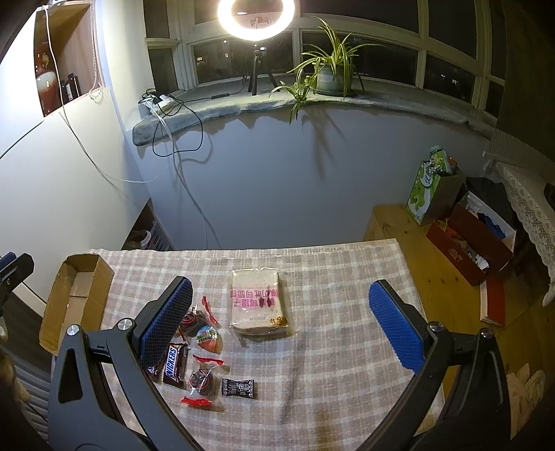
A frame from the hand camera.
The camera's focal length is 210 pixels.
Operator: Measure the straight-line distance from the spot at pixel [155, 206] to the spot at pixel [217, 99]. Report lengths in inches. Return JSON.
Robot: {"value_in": 21.0}
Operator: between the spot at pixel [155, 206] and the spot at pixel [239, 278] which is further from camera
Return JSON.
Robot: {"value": "spot at pixel [155, 206]"}
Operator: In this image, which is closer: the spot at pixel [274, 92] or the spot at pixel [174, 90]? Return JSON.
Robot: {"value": "spot at pixel [274, 92]"}
